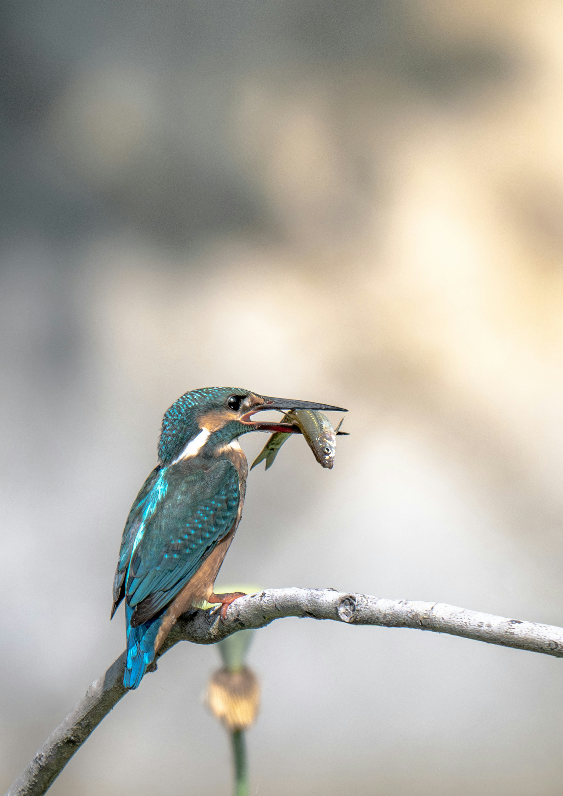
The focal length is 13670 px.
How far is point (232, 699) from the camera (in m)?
5.689
